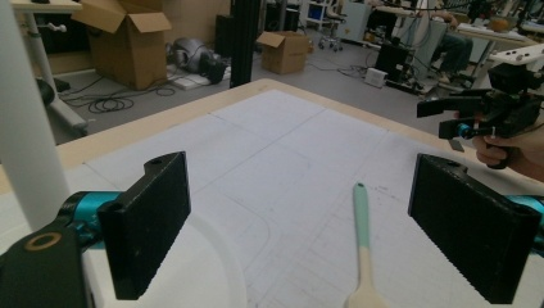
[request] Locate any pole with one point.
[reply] (21, 128)
